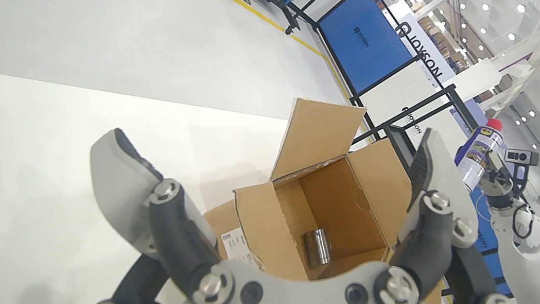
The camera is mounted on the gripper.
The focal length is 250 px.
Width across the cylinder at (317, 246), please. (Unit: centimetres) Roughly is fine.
around 6 cm

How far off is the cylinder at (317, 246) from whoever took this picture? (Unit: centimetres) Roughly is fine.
around 54 cm

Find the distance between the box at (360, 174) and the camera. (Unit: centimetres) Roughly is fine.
around 59 cm

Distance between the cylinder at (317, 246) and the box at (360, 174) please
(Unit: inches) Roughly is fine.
around 7 in

